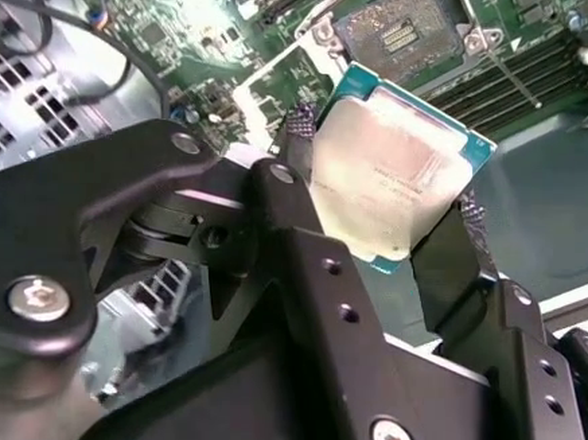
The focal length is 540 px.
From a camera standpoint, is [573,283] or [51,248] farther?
[573,283]

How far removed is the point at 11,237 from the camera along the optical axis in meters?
0.07

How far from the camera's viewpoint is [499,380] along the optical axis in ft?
0.30

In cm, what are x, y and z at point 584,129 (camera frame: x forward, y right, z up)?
(29.7, 16.9, 5.2)

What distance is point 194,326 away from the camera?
15.03 inches

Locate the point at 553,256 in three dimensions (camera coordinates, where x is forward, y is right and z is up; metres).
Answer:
(0.238, 0.120, -0.017)

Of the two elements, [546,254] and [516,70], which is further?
[516,70]

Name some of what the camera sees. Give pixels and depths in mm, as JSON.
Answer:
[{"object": "cpu cover", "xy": [269, 80], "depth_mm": 324}]

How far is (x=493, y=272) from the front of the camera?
0.12m

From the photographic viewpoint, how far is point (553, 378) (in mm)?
88

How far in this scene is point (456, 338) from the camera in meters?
0.12

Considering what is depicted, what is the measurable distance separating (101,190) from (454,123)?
0.09m

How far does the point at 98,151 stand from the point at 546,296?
187 mm

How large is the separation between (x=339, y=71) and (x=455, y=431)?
0.26m

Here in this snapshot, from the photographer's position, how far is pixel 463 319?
12.4 cm

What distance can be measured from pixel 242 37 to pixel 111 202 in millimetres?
248

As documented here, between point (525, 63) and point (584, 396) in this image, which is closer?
point (584, 396)

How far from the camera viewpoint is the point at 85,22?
0.30 m
